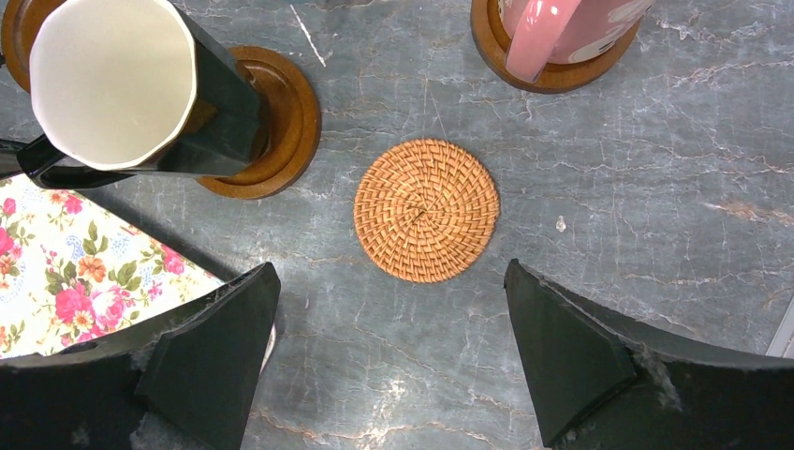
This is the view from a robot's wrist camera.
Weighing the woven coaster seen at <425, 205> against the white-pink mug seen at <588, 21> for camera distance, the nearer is the white-pink mug.
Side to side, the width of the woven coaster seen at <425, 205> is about 0.096 meters.
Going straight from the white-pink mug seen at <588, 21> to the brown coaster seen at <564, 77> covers 0.065 meters.
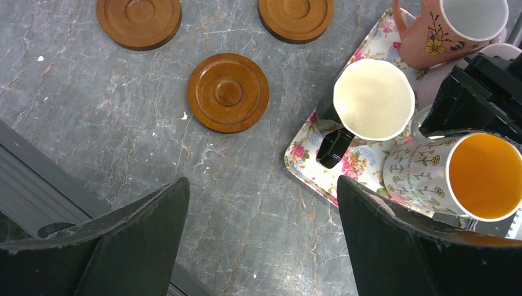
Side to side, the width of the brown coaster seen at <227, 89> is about 0.108 meters.
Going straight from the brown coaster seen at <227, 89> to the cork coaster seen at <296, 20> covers 0.142 meters.
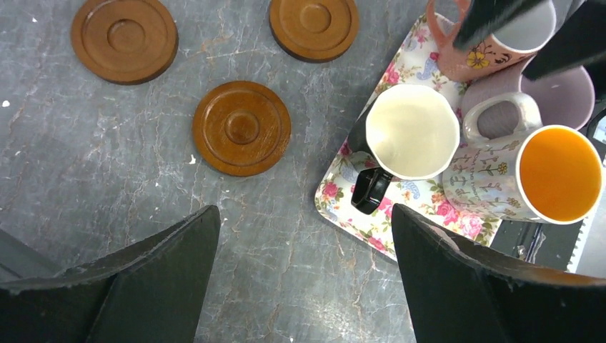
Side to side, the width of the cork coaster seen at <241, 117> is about 0.107 meters.
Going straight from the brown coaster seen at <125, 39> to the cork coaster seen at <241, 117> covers 0.156 meters.
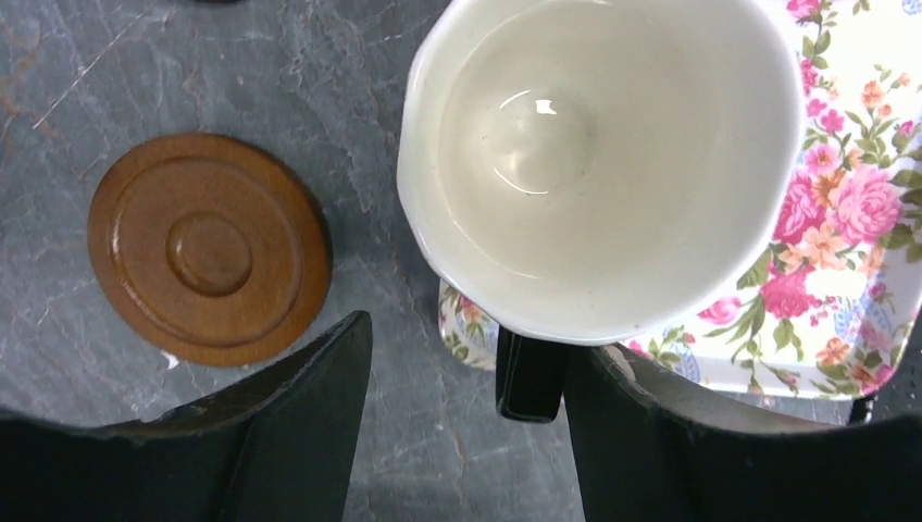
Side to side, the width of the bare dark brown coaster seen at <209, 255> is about 0.108 meters.
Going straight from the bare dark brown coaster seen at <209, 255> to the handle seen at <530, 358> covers 0.165 meters.
